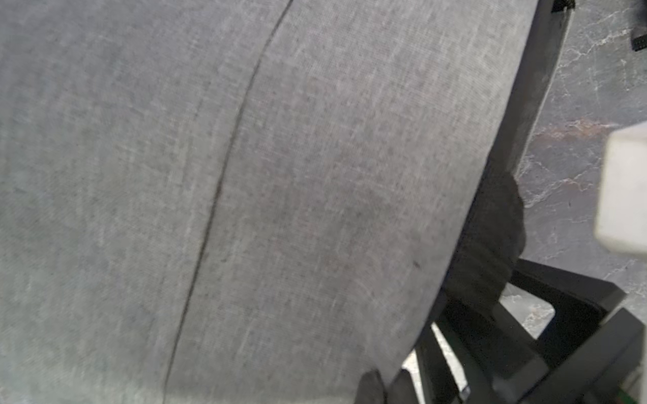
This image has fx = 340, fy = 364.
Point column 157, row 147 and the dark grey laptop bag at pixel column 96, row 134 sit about 0.018 m from each other.
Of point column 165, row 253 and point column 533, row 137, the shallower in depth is point column 165, row 253.
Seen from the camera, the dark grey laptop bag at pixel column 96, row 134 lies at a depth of 0.108 m.
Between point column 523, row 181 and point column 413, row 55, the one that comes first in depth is point column 413, row 55.
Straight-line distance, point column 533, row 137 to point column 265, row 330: 0.186 m.
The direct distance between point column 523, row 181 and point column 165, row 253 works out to 0.193 m.
